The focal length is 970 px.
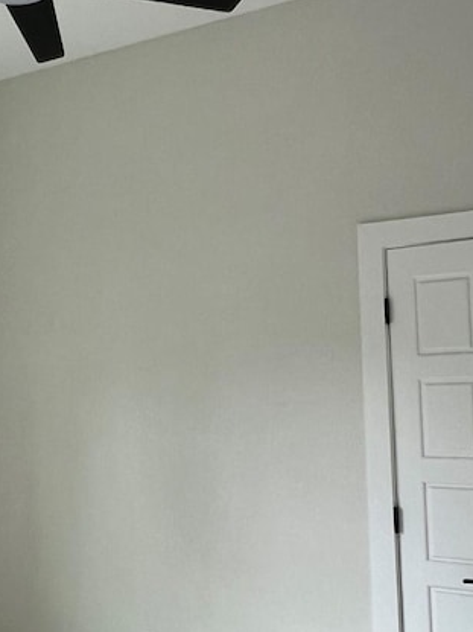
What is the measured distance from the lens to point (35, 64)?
419 cm

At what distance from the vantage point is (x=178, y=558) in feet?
12.3

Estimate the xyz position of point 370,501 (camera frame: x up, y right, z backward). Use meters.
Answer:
(-0.64, 0.45, -3.34)

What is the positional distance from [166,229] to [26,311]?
31.8 inches

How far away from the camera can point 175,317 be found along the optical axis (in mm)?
3810

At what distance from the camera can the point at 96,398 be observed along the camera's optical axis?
13.1 ft

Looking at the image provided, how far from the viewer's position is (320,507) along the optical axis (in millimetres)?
3456

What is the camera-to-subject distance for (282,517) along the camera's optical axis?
11.6 ft

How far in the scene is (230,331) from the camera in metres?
3.68

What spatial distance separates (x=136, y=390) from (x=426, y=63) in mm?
1639

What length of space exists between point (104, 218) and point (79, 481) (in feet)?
3.63

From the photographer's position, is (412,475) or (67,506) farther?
(67,506)

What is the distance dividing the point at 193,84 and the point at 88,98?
20.9 inches

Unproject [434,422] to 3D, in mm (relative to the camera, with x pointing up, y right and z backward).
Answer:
(-354, 650, -3255)

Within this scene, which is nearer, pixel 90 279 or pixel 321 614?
pixel 321 614

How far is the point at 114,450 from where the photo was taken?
3.93 metres

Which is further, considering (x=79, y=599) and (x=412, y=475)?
(x=79, y=599)

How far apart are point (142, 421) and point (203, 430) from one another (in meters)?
0.29

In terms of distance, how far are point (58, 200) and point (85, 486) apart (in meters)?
1.23

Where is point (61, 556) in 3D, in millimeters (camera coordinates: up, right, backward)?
(-1021, -742, -4037)

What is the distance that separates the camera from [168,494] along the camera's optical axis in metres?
3.78
